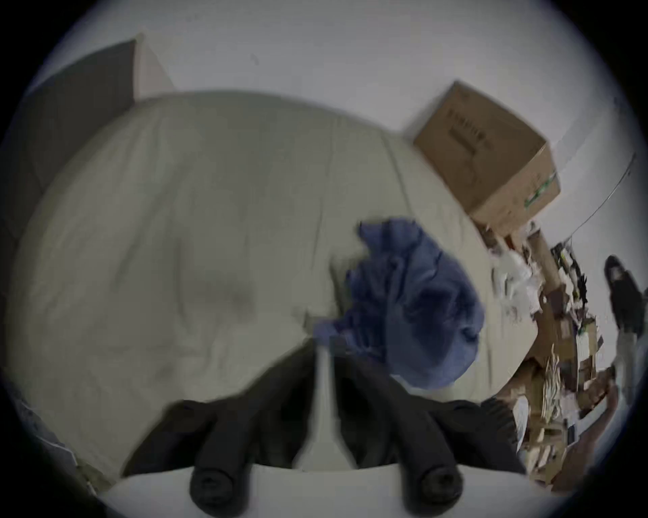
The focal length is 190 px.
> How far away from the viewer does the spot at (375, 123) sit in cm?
75.7
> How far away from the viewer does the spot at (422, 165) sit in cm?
67.0
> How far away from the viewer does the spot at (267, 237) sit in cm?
25.0
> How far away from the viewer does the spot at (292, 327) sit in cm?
20.5
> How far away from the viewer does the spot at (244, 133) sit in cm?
35.8
